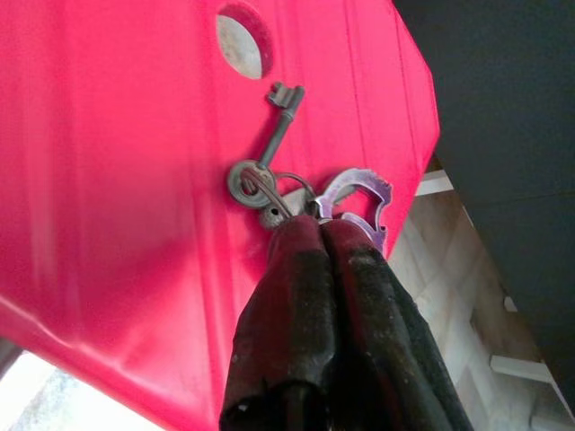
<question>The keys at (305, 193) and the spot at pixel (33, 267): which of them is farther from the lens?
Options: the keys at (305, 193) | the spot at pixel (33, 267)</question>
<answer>the keys at (305, 193)</answer>
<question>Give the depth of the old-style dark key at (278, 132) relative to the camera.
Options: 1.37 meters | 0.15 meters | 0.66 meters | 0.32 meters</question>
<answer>0.15 meters</answer>
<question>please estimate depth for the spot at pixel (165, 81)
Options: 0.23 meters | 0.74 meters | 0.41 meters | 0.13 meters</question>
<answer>0.13 meters</answer>
